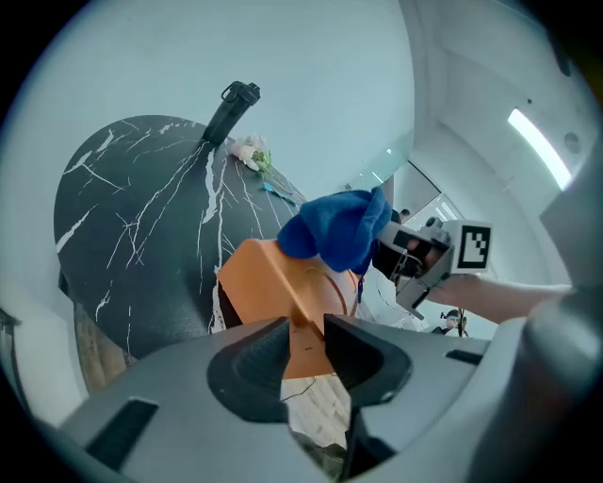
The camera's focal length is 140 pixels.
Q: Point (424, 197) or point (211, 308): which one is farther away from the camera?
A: point (424, 197)
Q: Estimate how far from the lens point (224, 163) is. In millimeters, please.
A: 325
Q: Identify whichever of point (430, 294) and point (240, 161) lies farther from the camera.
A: point (240, 161)
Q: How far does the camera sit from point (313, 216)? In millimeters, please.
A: 150
